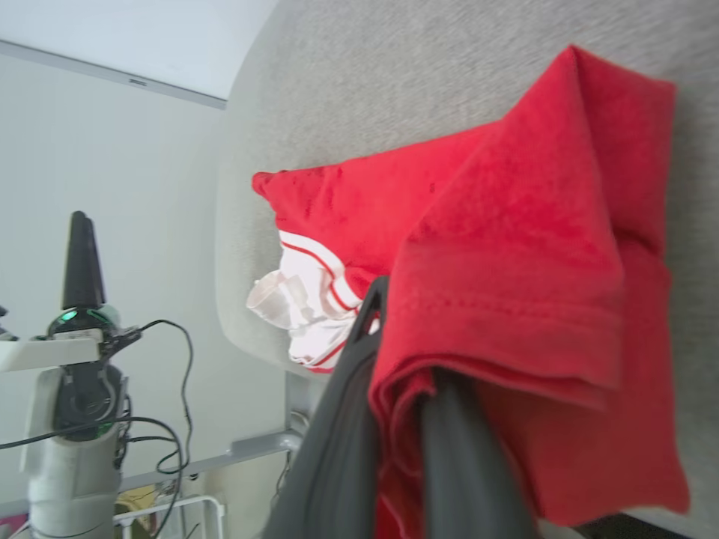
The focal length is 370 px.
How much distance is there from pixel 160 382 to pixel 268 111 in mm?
793

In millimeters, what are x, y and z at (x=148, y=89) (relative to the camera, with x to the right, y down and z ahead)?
(-579, -497, 1041)

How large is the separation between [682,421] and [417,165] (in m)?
0.167

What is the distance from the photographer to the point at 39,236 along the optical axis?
2.838 feet

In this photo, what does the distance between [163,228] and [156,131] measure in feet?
0.901

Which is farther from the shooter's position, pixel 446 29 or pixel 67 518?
pixel 67 518

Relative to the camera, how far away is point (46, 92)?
93.1 cm

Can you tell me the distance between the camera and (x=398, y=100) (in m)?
0.234

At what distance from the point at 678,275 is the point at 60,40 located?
123.6 cm

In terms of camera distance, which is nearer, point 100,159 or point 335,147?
point 335,147

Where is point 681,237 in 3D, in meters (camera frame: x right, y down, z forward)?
(0.109, -0.011, 0.111)

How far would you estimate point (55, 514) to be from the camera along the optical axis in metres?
0.337

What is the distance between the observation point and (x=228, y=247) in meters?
0.593

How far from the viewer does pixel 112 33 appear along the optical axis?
848 mm

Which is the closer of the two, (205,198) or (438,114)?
(438,114)

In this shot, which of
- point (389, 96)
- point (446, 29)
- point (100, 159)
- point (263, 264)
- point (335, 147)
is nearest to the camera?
point (446, 29)

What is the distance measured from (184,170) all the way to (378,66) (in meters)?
0.995

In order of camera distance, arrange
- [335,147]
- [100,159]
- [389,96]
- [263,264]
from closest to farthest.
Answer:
1. [389,96]
2. [335,147]
3. [263,264]
4. [100,159]

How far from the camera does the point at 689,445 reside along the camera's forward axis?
0.373 feet

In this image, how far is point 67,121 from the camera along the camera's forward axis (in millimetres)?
955

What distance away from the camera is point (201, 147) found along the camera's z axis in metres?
1.117

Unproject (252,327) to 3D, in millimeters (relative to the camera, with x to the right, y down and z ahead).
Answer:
(-136, 74, 483)
